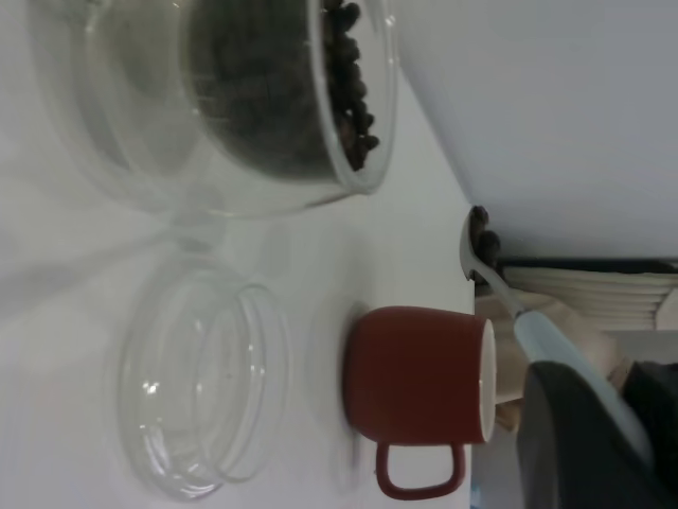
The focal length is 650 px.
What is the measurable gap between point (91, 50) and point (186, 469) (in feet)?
0.49

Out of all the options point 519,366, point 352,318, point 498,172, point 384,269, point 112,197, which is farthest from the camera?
point 519,366

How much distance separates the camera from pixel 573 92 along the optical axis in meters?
0.65

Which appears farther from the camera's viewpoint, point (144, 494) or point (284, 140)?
point (144, 494)

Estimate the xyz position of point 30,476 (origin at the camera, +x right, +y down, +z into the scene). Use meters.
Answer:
(-0.084, 0.057, 0.174)

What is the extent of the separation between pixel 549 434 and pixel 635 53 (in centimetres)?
56.0

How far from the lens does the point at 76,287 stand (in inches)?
7.49

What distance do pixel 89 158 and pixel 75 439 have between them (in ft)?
0.27

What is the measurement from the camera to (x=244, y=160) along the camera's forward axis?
0.20 meters

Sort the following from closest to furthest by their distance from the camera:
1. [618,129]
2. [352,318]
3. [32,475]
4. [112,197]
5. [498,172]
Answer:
1. [32,475]
2. [112,197]
3. [352,318]
4. [618,129]
5. [498,172]

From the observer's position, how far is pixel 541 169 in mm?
859

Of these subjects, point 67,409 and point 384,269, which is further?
point 384,269

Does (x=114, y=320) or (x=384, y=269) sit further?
(x=384, y=269)

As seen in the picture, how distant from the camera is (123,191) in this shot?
0.687 ft

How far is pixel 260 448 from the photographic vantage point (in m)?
0.30

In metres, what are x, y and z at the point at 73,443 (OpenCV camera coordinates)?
(-0.079, 0.052, 0.189)

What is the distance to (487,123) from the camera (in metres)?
0.72

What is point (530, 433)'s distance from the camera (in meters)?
0.12

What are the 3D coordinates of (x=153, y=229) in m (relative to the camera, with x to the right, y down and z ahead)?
(-0.067, -0.011, 0.224)

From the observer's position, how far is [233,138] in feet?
0.63

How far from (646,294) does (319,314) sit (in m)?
1.19

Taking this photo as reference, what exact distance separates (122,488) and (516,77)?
0.53m

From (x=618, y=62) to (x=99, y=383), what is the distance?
0.55m
